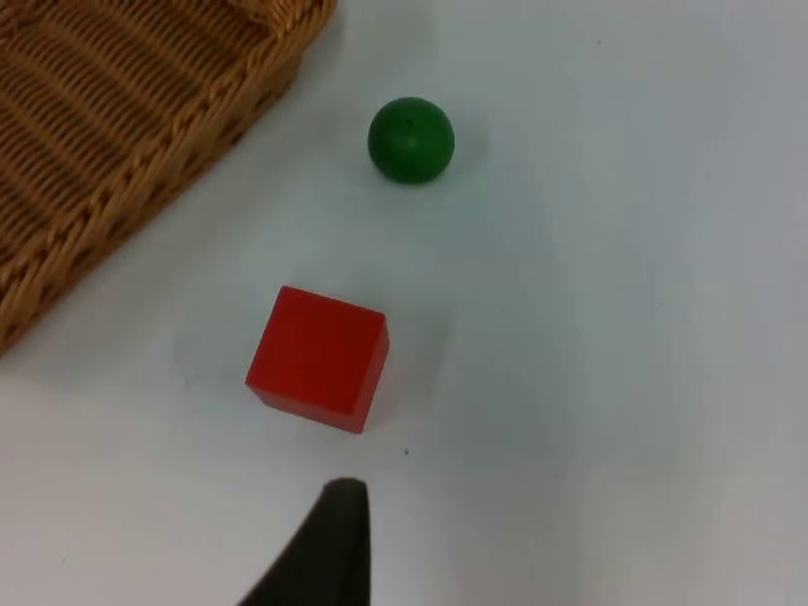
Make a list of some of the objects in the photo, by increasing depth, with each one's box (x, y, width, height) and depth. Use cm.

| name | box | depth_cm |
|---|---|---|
| red cube | [246, 287, 143, 146] | 33.6 |
| green ball | [367, 97, 87, 87] | 38.4 |
| brown wicker basket | [0, 0, 336, 352] | 41.5 |

